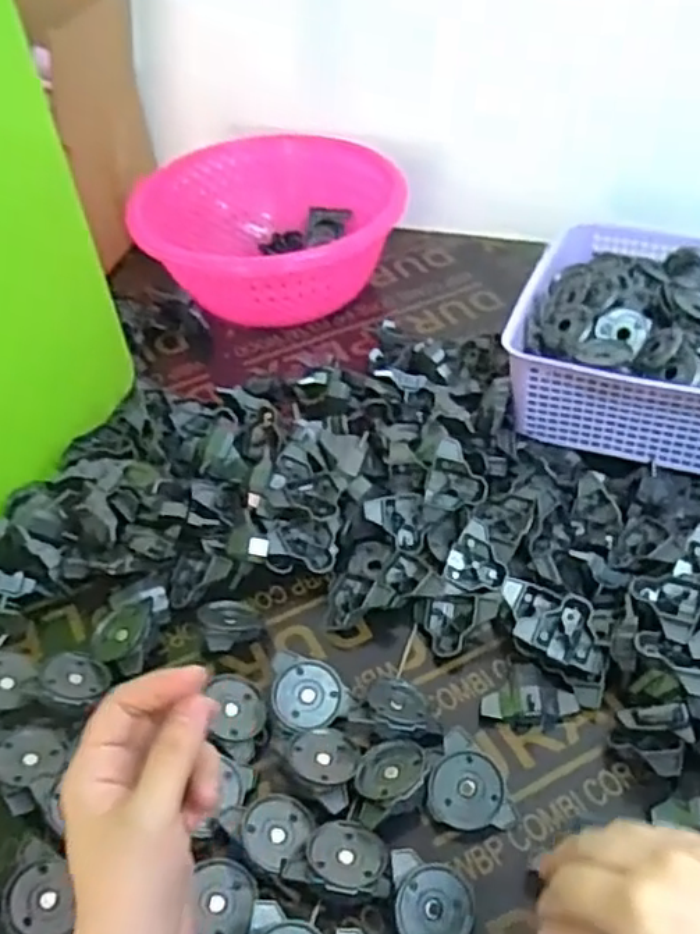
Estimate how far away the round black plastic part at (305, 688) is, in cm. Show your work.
Endpoints: (269, 693), (349, 693)
Physical span ≈ 5.1 cm
Span in pixels = 349 - 269 = 80 px
Focal length ≈ 840 px
Distance from the camera = focal length × physical span / span in pixels = 840 × 5.1 / 80 = 53.5 cm
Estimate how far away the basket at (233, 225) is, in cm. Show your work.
Endpoints: (125, 216), (404, 216)
Physical span ≈ 28.5 cm
Span in pixels = 404 - 125 = 279 px
Distance from the camera = focal length × physical span / span in pixels = 840 × 28.5 / 279 = 85.8 cm
